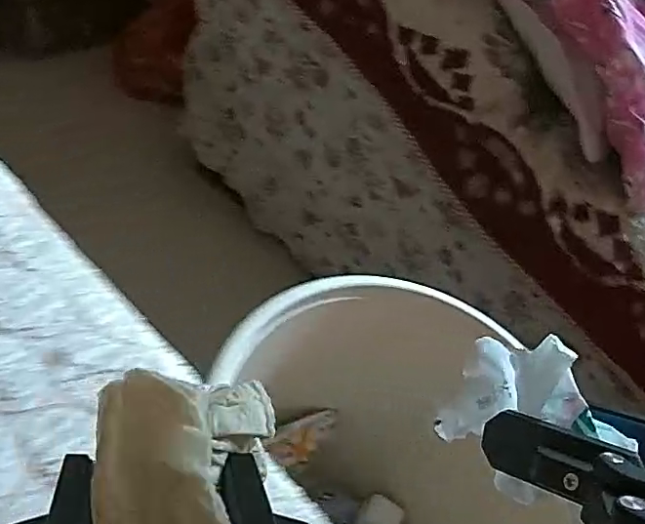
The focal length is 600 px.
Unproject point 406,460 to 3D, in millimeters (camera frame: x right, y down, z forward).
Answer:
(79, 169, 504)

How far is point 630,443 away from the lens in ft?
0.557

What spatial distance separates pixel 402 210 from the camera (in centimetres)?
72.9

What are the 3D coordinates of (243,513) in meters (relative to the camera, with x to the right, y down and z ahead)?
(-0.011, 0.040, 0.090)

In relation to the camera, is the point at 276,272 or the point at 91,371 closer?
the point at 91,371

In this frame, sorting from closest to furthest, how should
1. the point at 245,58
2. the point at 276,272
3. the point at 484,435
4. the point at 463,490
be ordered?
the point at 484,435
the point at 463,490
the point at 245,58
the point at 276,272

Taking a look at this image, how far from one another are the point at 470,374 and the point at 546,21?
543 mm

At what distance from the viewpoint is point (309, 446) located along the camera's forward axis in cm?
46.4

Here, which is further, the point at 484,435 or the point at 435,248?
the point at 435,248

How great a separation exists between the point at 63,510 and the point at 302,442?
1.288 feet

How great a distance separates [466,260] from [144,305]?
1.444 ft

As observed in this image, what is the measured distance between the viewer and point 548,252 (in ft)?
1.931

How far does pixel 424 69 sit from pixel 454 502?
0.439 meters

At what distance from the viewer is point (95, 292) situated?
22.4cm

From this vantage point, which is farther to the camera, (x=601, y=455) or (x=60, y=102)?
(x=60, y=102)

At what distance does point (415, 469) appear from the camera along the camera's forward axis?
502 mm

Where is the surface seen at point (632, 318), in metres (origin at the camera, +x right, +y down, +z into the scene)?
(0.322, 0.047, 0.552)

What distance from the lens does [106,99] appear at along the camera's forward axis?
3.787 feet

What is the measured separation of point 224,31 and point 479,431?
793 mm

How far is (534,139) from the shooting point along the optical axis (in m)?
0.618

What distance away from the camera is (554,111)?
0.658 m

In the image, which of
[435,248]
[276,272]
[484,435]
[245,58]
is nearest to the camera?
[484,435]

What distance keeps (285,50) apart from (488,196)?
1.117 feet
